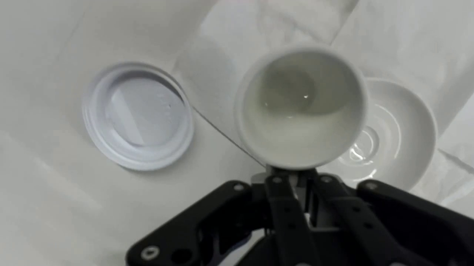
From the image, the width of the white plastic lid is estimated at 0.092 m.
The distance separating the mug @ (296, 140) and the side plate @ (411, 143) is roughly 0.129 m.
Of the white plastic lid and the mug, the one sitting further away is the white plastic lid.
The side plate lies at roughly 0.226 m from the camera.
